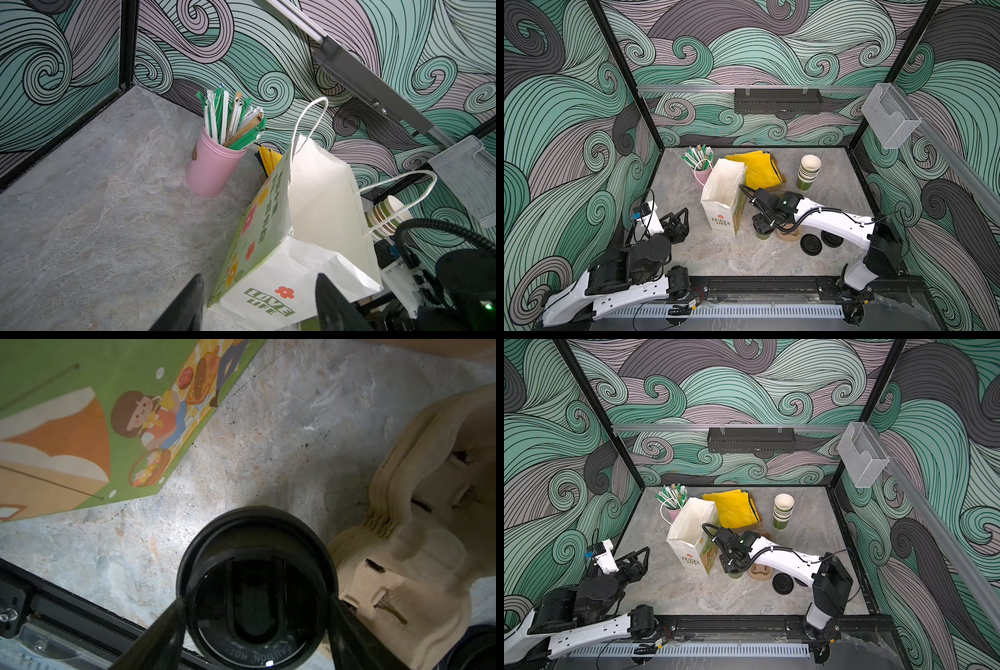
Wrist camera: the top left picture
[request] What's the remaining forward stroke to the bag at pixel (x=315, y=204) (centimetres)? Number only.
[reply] 26.3
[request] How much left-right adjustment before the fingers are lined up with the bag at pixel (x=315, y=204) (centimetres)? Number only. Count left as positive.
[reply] -12.0
